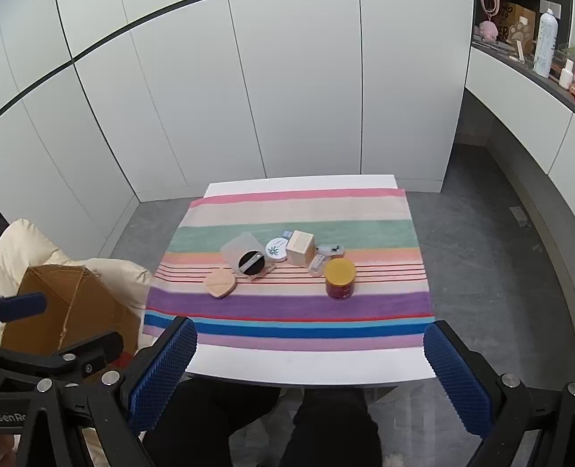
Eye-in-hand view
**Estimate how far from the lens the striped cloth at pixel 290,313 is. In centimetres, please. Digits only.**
49.3

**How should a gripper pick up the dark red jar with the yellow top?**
Close the jaws gently around its sides and lift it straight up, keeping it upright.

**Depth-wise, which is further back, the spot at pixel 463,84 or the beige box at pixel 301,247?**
spot at pixel 463,84

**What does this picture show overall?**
A gripper's view looks down on a striped table holding a small group of household items, with white cabinets behind it and a grey floor around it.

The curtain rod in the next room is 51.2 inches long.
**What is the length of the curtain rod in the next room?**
The curtain rod is 51.2 inches long.

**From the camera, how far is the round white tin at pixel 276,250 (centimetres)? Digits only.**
57.8

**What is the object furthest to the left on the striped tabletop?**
A round peach-coloured pad

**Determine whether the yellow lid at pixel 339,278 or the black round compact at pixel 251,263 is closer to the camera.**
yellow lid

